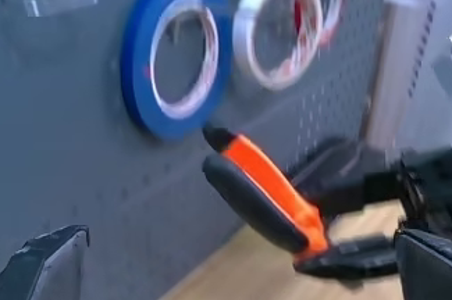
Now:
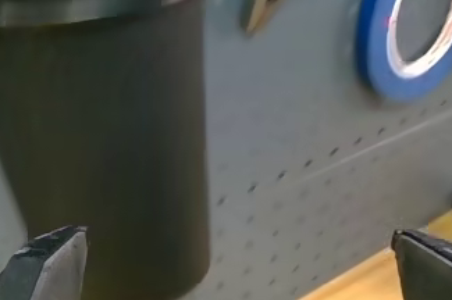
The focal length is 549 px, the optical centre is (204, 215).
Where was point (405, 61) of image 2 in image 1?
[172, 104]
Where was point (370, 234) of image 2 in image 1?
[178, 259]
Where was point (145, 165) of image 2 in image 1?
out of view
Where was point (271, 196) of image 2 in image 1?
hidden
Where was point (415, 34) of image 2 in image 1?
[177, 79]
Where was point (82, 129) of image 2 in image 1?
out of view
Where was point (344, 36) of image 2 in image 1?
[111, 89]
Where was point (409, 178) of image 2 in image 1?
[203, 203]
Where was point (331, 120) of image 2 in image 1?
[116, 164]
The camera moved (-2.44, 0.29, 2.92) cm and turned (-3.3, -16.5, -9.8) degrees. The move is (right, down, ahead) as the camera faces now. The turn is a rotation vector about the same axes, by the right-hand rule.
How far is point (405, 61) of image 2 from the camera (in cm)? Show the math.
Same point in image 1: (172, 104)
Lens distortion: small
Without the rotation = (172, 104) rotated by (3.3, 16.5, 9.8) degrees = (356, 77)
Disparity in x = 356 − 405 = -49 px
Pixels from centre = 356 − 204 = 152 px
Depth = (focal length × move right − pixels from centre × move ahead) / disparity = (549 × (-2.44) − 152 × 2.92) / (-49) = (-1339.56 − 443.84) / (-49) = -1783.4 / (-49) = 36.4 cm
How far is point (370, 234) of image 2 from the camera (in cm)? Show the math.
Same point in image 1: (178, 259)
Lens distortion: small
Without the rotation = (178, 259) rotated by (3.3, 16.5, 9.8) degrees = (333, 237)
Disparity in x = 333 − 370 = -37 px
Pixels from centre = 333 − 204 = 129 px
Depth = (focal length × move right − pixels from centre × move ahead) / disparity = (549 × (-2.44) − 129 × 2.92) / (-37) = (-1339.56 − 376.68) / (-37) = -1716.24 / (-37) = 46.4 cm
